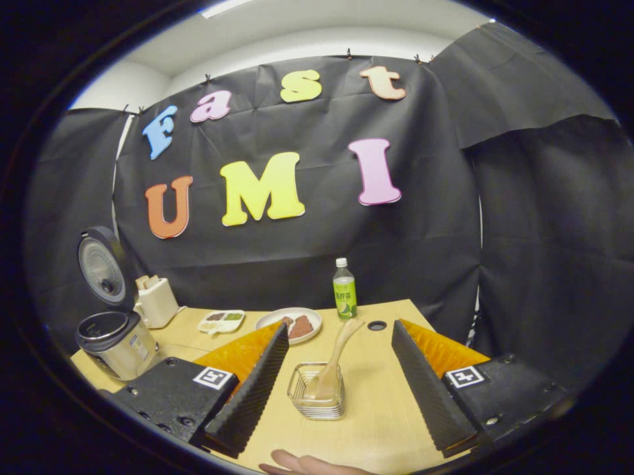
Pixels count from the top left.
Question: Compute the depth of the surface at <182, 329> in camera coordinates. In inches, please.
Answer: 22.8

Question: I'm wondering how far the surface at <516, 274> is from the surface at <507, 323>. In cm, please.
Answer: 25.5

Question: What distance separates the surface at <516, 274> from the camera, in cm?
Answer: 53.0

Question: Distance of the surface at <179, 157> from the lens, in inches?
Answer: 32.4

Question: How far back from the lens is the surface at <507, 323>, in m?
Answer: 0.542

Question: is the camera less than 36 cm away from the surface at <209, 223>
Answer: No

